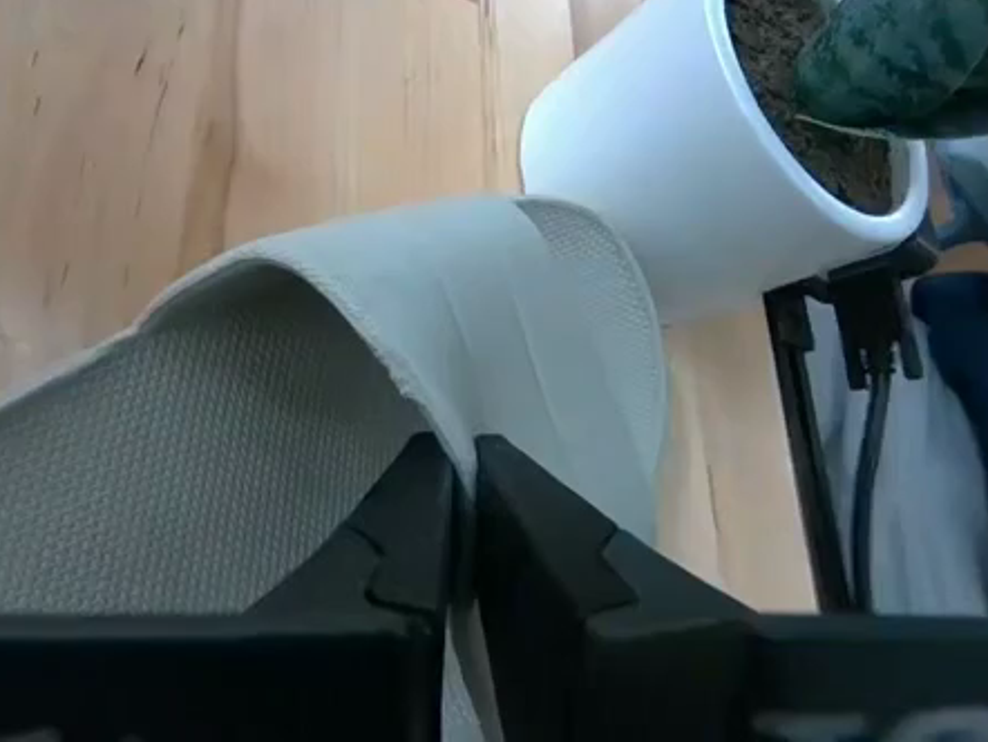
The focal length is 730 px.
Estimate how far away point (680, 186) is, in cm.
18.7
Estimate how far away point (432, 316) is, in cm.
12.0
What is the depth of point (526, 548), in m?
0.070
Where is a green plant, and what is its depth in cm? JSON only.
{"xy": [964, 45], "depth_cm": 14.9}
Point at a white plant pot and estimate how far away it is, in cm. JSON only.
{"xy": [651, 146], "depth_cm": 18.9}
